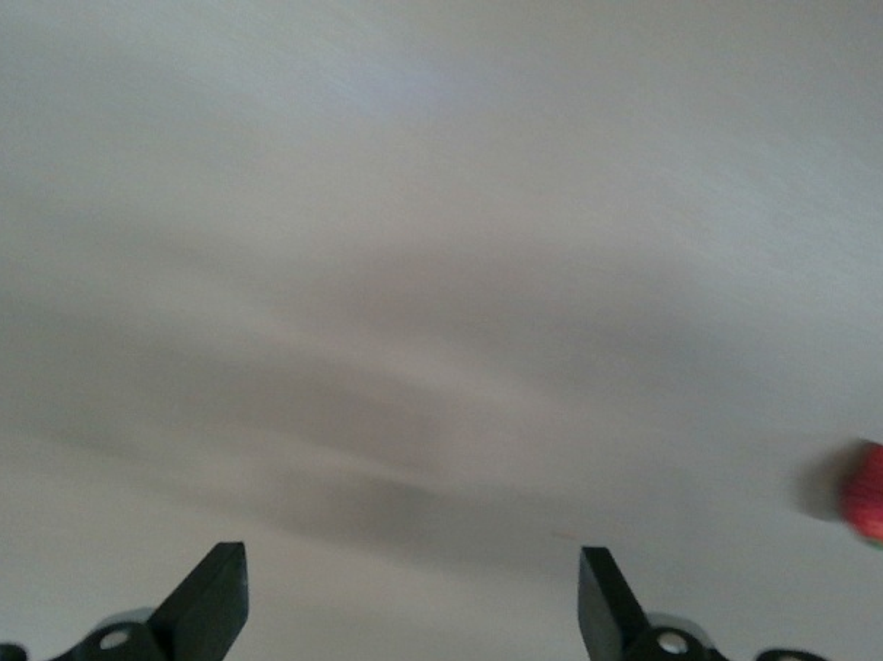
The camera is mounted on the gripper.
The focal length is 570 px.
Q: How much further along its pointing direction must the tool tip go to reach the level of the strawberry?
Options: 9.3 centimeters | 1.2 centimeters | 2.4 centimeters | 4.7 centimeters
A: 4.7 centimeters
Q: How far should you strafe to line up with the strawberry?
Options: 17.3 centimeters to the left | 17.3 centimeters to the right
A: 17.3 centimeters to the right
